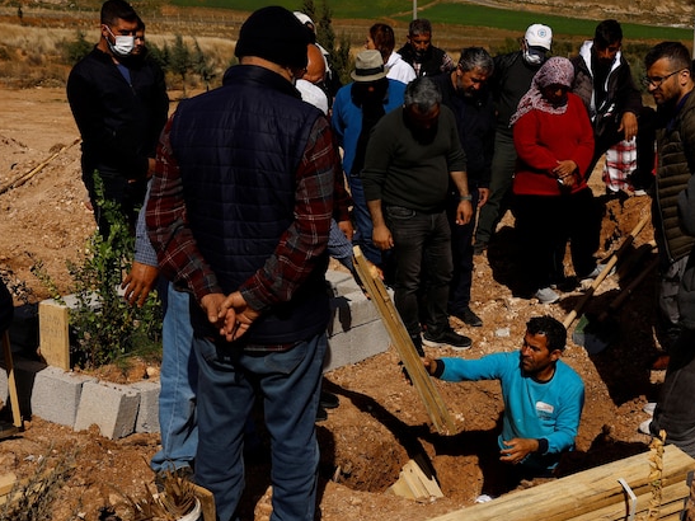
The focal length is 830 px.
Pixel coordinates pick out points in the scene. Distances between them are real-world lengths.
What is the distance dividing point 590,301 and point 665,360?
102cm

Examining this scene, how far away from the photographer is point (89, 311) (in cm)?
486

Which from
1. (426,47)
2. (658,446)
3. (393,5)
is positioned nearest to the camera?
(658,446)

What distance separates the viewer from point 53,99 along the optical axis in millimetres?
21726

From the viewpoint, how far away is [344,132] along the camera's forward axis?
6613 mm

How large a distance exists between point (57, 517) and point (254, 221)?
1.67 meters

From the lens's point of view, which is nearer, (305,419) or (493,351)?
(305,419)

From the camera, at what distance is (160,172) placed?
3159 mm

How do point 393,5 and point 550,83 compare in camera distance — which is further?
point 393,5

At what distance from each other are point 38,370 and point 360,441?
6.07 ft

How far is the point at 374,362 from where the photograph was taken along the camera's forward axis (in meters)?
6.00

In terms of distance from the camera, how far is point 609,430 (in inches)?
211

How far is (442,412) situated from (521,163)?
252 centimetres

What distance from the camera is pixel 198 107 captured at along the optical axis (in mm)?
3061

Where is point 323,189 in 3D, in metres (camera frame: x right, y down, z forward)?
(-0.08, -0.25, 3.02)

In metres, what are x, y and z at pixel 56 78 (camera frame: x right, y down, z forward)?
(-8.44, -5.30, 25.56)

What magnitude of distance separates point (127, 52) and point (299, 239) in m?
2.93

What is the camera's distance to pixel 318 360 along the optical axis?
3266mm

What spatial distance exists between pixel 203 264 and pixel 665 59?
271 cm

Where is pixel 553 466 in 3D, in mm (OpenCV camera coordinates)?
(1117, 1122, 4409)

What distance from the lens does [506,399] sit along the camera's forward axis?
4443 mm

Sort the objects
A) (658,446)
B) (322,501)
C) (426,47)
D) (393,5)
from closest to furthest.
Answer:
(658,446)
(322,501)
(426,47)
(393,5)
